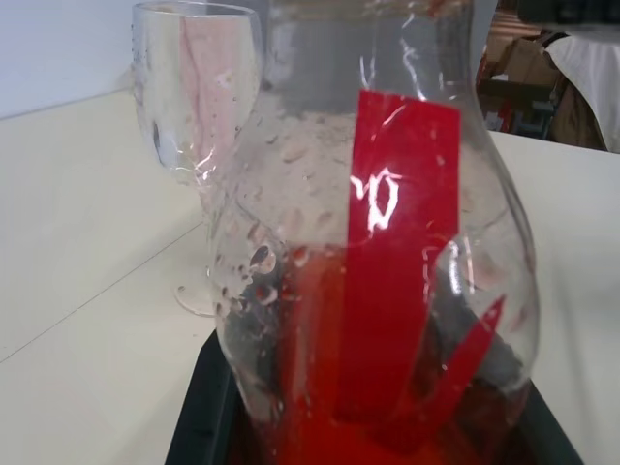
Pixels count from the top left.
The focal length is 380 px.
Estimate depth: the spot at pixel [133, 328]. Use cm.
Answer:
The camera is 24.7 cm from the spot at pixel [133, 328].
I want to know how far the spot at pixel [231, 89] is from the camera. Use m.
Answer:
0.185 m or so.
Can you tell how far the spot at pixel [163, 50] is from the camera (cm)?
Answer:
Depth: 16.9 cm.
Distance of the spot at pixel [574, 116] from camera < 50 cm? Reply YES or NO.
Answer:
NO
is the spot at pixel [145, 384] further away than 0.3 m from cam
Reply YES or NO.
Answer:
NO
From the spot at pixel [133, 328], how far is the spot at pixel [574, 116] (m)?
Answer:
roughly 1.293 m
